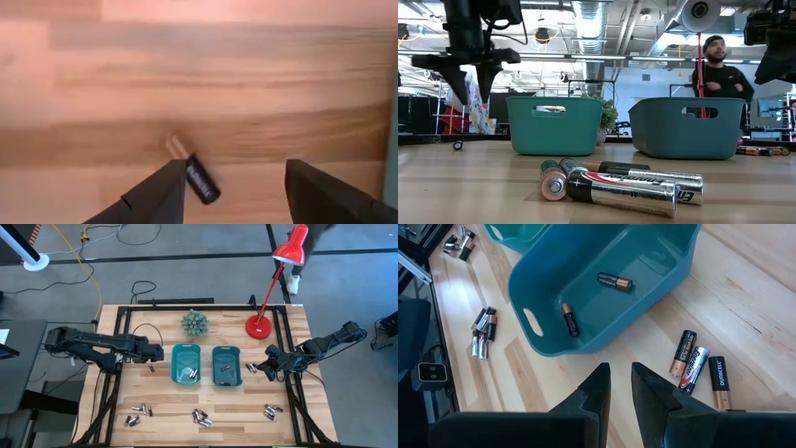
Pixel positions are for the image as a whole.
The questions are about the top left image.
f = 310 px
[request] Is the lone battery at (196, 176) on the gripper's right or left side?
[reply] left
[request] Tell me whether the jaws would still fall short of the lone battery at (196, 176) once pushed 0.04m along their axis. (yes/no)
[reply] yes
